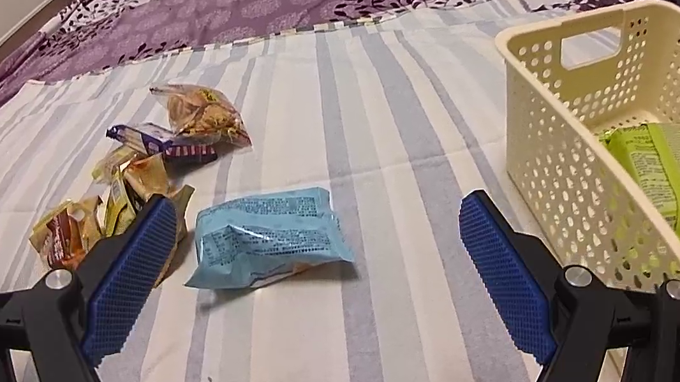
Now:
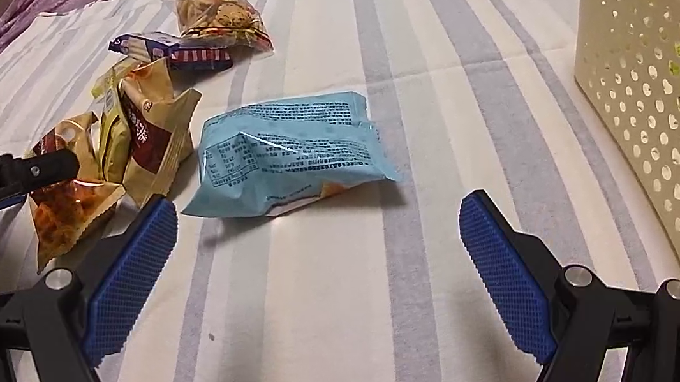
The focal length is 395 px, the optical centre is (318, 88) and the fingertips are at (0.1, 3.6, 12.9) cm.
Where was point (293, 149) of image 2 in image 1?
[270, 238]
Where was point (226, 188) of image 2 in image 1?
[219, 267]
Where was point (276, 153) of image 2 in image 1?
[257, 241]
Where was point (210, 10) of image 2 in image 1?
[198, 111]
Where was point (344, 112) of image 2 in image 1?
[310, 205]
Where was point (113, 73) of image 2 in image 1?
[112, 159]
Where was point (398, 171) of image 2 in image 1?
[353, 252]
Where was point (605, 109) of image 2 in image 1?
[530, 196]
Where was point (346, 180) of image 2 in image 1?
[312, 260]
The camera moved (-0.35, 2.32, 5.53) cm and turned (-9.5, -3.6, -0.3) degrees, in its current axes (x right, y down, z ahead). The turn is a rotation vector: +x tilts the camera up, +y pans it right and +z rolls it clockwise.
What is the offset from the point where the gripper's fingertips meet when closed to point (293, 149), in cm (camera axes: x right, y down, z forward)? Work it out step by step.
In image 1: (270, 238)
Lens distortion: too large to triangulate
Depth by eye ≈ 18.0 cm
Right of the camera = (x - centre x) · depth / focal length = (293 - 318) · 18.0 / 395 = -1.1 cm
Down from the camera = (y - centre y) · depth / focal length = (149 - 88) · 18.0 / 395 = 2.8 cm
Offset = (right, down, depth) - fingertips = (-1.1, 2.8, 18.0) - (0.1, 3.6, 12.9) = (-1.2, -0.8, 5.1) cm
Between the fingers? no
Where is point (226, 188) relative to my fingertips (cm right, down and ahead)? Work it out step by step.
In image 1: (219, 267)
Lens distortion: too large to triangulate
Depth by eye ≈ 17.9 cm
Right of the camera ≈ -4.4 cm
Down from the camera ≈ 4.7 cm
Offset = (right, down, depth) - fingertips = (-4.4, 4.7, 17.9) - (0.1, 3.6, 12.9) = (-4.5, 1.1, 5.0) cm
Between the fingers? no
